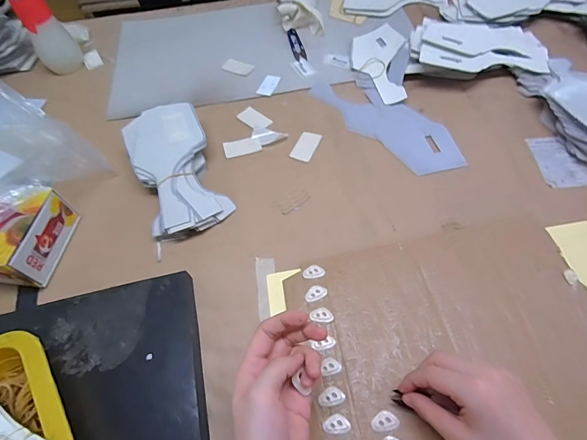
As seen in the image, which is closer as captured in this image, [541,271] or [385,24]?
[541,271]

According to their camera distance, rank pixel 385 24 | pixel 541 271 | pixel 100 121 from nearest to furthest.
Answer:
pixel 541 271
pixel 100 121
pixel 385 24

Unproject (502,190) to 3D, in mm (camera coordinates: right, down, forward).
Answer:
(268, -38, 469)

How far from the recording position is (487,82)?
0.58m

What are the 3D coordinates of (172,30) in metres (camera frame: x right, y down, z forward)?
(-0.230, -0.361, 0.685)

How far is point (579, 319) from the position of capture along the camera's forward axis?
0.38 metres

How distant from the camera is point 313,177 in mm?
507

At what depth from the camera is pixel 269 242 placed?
46.5 cm

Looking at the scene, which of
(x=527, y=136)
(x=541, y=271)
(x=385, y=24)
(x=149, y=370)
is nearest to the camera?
(x=149, y=370)

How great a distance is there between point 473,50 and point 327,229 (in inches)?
15.35

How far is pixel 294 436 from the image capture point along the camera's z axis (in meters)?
0.29

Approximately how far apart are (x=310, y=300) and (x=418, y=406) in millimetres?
148

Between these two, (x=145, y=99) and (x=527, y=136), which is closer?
(x=527, y=136)

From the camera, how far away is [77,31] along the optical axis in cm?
72.5

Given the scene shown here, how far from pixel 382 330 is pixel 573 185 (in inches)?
12.72

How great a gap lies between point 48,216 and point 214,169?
21.4cm

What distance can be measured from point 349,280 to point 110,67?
0.59 meters

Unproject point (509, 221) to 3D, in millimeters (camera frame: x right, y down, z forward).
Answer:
(265, 2, 448)

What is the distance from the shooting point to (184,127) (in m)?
0.52

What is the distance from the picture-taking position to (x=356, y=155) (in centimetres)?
51.7

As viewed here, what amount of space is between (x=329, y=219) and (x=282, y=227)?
6.2cm

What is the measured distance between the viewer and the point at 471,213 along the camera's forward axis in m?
0.46
